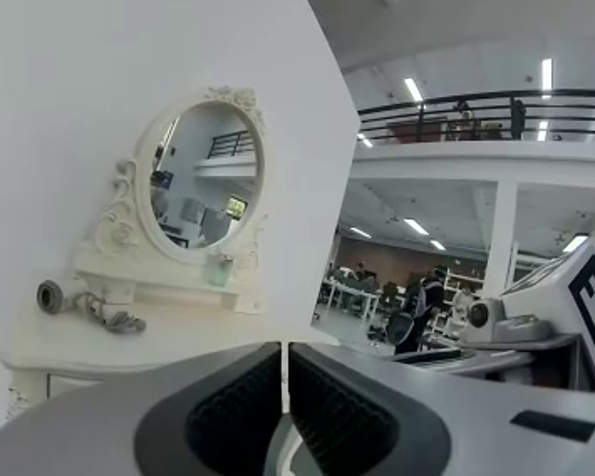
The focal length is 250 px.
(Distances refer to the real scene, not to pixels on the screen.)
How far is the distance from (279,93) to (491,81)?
4955 mm

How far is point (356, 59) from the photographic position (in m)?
3.988

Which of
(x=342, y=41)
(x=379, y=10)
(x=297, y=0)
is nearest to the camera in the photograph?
(x=297, y=0)

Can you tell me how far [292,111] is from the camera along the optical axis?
1.100 m

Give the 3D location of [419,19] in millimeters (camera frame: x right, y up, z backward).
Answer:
(2058, 3586, -3071)

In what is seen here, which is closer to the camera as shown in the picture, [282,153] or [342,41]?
[282,153]

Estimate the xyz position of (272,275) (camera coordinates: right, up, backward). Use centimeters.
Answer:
(-11.5, -17.4, -115.4)

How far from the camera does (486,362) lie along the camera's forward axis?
107 mm

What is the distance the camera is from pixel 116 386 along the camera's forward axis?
0.065 m

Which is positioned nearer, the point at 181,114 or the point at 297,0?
the point at 181,114

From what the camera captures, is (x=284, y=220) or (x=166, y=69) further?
(x=284, y=220)

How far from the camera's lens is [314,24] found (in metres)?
1.123

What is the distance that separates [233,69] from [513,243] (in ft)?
9.537

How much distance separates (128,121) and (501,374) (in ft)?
3.066

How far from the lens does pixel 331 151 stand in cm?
136.3

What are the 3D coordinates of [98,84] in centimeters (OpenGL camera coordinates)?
(-59.7, 44.7, -55.3)

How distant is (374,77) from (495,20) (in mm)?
2478

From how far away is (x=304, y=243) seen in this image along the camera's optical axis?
129.9 cm

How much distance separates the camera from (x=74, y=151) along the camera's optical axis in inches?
21.88

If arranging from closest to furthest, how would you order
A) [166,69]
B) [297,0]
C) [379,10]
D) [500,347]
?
[500,347], [166,69], [297,0], [379,10]

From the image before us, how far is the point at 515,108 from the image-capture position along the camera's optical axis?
2449 millimetres

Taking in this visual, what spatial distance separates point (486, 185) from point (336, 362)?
3.242 m

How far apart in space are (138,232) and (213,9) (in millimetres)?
887
